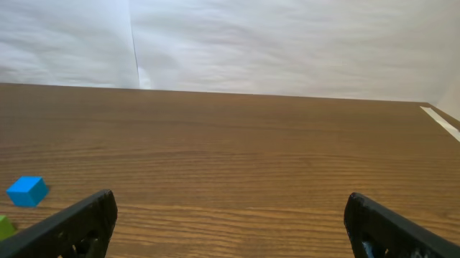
1. which way to nudge the arm for the blue cube, left or right
left
2. Going 0.06m along the direction the fingers point: short of the blue cube still? Reply YES or NO.
YES
